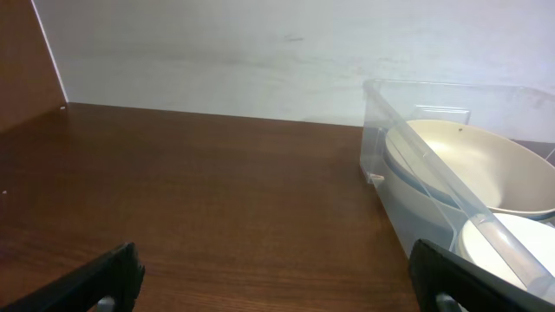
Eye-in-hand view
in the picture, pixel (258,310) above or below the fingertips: below
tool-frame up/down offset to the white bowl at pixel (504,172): 12.2 centimetres down
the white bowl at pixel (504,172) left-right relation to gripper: right
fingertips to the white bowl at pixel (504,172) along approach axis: 27.5 centimetres
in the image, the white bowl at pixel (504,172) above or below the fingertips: above
